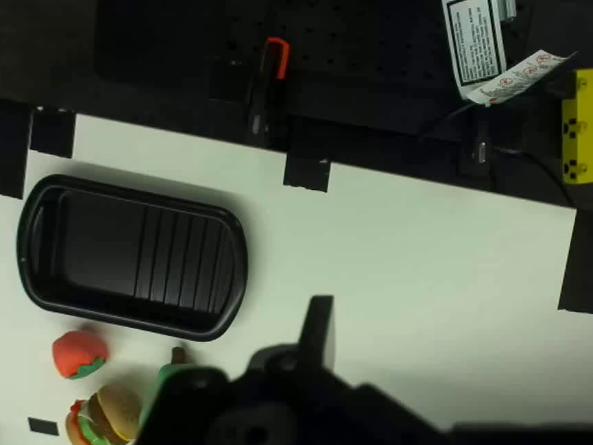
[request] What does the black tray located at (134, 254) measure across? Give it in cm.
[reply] roughly 15.1 cm
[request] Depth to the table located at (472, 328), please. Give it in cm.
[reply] roughly 57.3 cm
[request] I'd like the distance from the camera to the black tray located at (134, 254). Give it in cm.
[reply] roughly 57.7 cm
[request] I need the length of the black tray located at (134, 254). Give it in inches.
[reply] roughly 10.1 in
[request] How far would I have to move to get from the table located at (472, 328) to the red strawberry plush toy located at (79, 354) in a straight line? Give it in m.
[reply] roughly 0.436 m
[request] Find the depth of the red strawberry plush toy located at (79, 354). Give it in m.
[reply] roughly 0.554 m
